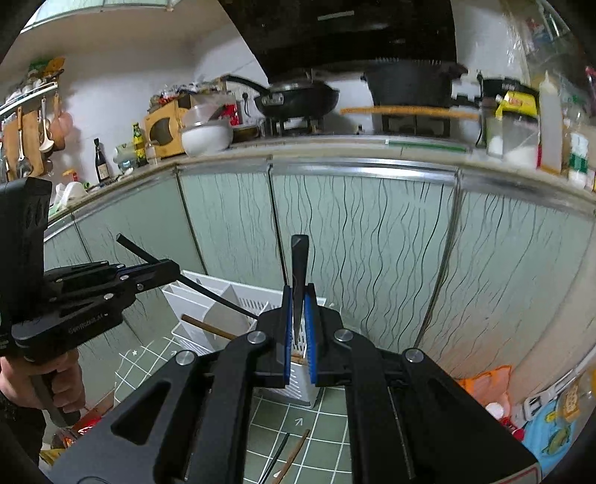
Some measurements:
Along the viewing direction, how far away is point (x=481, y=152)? Approx. 41.3 cm
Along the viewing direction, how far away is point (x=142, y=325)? Approx. 72.0 cm
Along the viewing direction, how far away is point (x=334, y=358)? Approx. 7.3 cm
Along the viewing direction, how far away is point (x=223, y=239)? Approx. 80.8 cm
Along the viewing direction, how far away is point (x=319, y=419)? Approx. 27.2 cm
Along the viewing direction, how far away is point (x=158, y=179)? Approx. 72.5 cm
